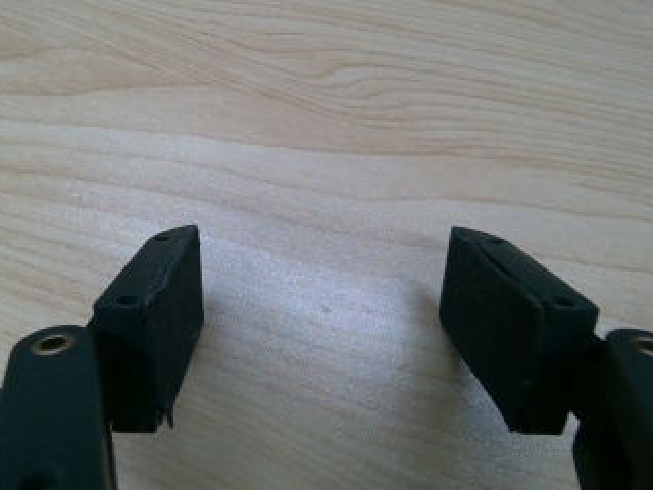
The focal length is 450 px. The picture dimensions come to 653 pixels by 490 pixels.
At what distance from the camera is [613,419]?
6.3 cm

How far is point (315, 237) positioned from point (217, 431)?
0.172 feet

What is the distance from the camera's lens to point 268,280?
0.110 metres

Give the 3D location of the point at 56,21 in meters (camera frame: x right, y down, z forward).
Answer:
(-0.099, -0.082, 0.153)

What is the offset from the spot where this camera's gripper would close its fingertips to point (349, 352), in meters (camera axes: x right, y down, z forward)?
(0.007, 0.018, -0.010)

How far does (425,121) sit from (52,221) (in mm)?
113

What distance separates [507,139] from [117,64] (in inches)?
5.07

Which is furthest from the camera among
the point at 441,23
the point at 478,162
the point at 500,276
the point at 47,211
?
the point at 441,23

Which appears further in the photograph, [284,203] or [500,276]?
[284,203]

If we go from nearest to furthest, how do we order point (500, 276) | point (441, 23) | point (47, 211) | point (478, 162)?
point (500, 276) → point (47, 211) → point (478, 162) → point (441, 23)

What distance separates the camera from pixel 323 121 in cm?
13.8

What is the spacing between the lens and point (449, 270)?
0.092 m

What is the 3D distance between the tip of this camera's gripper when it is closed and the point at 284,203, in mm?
23

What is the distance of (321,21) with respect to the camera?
16.2cm

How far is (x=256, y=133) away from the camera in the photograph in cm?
13.3

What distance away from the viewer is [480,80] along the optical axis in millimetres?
152

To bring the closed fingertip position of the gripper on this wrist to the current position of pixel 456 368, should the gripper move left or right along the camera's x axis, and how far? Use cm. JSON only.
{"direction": "right", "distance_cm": 3.0}

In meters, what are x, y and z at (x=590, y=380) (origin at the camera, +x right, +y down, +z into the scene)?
(0.039, 0.020, 0.069)

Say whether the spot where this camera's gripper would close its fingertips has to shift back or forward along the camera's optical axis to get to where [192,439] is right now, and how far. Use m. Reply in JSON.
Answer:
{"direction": "back", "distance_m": 0.022}

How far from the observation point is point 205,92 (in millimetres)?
140

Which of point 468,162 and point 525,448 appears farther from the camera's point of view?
point 468,162

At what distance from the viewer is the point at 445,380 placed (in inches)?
4.01

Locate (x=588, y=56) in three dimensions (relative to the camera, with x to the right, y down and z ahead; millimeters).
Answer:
(91, -66, 162)

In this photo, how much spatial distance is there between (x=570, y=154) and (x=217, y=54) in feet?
0.385

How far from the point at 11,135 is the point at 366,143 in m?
0.108

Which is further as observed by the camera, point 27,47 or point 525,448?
point 27,47

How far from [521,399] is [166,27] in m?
0.159
